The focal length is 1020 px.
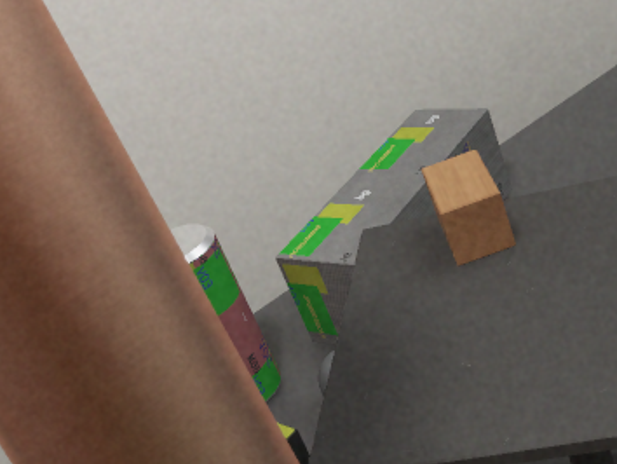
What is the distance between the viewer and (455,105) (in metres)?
1.298

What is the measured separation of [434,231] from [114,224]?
32.6cm

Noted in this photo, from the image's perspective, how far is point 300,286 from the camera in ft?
2.433

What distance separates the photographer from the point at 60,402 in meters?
0.211

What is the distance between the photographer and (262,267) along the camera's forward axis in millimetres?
1214

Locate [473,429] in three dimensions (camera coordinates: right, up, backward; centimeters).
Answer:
(6.3, -7.6, -39.3)

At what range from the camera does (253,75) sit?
1.139 meters

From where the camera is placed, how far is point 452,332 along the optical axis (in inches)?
17.61

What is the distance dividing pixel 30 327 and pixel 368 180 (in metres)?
0.589

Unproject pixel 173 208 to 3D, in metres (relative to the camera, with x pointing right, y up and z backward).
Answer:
(-0.147, 0.026, -1.133)

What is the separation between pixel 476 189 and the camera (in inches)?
18.81

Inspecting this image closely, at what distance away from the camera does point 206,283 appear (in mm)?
678
